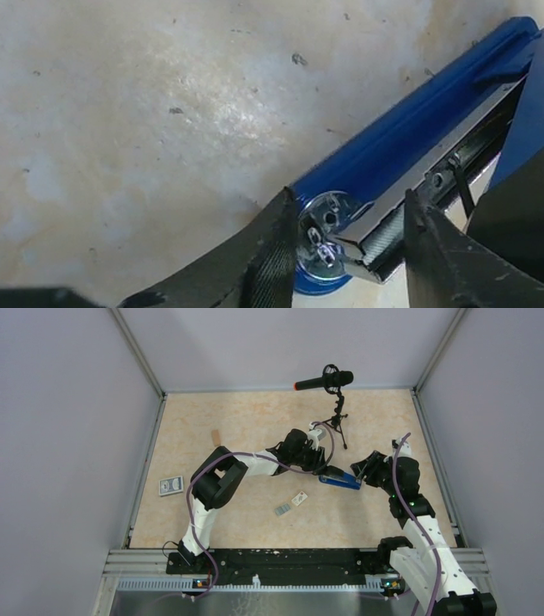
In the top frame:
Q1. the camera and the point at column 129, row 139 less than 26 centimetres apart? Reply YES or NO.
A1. YES

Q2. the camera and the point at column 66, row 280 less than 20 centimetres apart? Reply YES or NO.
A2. YES

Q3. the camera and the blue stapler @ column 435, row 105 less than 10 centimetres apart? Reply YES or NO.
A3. NO

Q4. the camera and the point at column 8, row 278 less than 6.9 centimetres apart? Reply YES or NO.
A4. NO

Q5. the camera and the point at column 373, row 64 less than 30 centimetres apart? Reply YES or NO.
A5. YES

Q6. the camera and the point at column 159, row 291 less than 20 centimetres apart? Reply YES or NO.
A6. YES

